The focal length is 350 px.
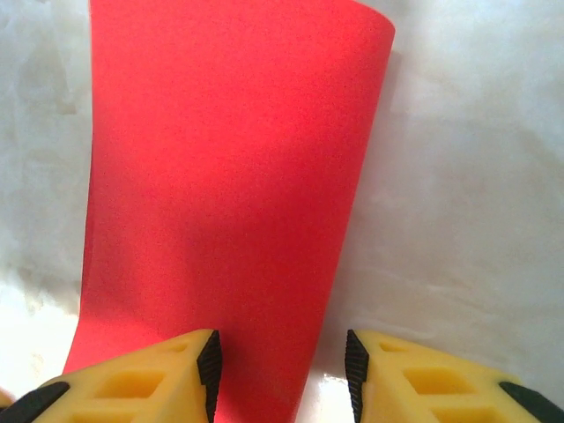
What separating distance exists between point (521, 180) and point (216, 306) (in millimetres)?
87

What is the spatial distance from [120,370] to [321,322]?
5.2cm

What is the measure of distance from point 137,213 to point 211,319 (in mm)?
43

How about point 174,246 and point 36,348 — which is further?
point 36,348

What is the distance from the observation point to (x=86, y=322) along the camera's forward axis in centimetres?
13.5

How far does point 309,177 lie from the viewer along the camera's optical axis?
9.0cm

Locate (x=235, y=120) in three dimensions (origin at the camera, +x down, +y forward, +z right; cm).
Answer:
(-2.6, 9.7, -1.3)

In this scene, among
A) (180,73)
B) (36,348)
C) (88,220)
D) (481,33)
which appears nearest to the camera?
(481,33)

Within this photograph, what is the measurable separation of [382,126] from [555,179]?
39 millimetres

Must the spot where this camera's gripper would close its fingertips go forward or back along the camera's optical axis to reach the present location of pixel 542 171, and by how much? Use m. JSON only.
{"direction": "back", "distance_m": 0.019}

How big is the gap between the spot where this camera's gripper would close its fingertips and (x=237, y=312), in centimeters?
1.9

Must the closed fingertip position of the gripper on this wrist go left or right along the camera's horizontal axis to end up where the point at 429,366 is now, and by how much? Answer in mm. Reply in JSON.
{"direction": "right", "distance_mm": 29}

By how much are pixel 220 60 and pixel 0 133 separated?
0.117 meters

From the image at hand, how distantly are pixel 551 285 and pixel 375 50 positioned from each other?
66 mm

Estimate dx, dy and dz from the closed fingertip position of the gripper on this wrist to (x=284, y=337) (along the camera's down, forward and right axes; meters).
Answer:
(0.000, 0.006, 0.000)

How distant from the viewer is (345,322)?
0.311 feet

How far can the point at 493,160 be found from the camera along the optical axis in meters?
0.077

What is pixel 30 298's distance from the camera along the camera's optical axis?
151 millimetres

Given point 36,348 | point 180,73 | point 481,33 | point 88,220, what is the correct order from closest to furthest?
1. point 481,33
2. point 180,73
3. point 88,220
4. point 36,348

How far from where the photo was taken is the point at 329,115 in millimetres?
86

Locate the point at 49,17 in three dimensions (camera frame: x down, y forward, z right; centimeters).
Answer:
(-7.4, 12.9, -8.7)

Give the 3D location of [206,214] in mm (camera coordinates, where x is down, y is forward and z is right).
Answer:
(0, 104, -23)

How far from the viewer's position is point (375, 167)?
0.088 m

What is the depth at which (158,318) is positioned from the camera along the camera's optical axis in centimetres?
11.7

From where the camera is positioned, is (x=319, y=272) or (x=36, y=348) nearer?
(x=319, y=272)

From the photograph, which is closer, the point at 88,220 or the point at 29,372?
the point at 88,220

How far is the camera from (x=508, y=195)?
0.077m
